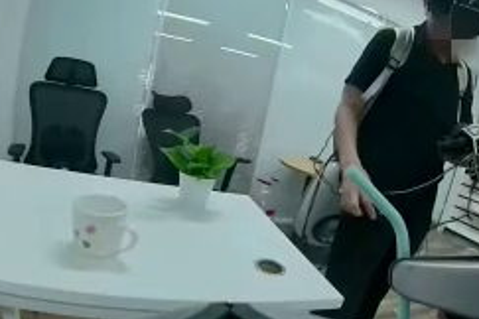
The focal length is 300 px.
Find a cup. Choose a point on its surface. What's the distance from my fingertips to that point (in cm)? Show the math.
Where the fingertips would meet: at (244, 292), depth: about 11.0 cm
Cup: at (99, 217), depth: about 45.7 cm
Ahead = object depth - fingertip depth = 45.7 - 11.0 = 34.7 cm
Right of the fingertips: about -21.0 cm
Down from the fingertips: about 4.7 cm
Straight-line distance = sqrt(ahead^2 + right^2 + down^2) = sqrt(34.7^2 + (-21.0)^2 + 4.7^2) = 40.8 cm
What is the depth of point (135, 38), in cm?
227.2
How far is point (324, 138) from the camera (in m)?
2.788
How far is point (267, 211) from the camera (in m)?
2.797
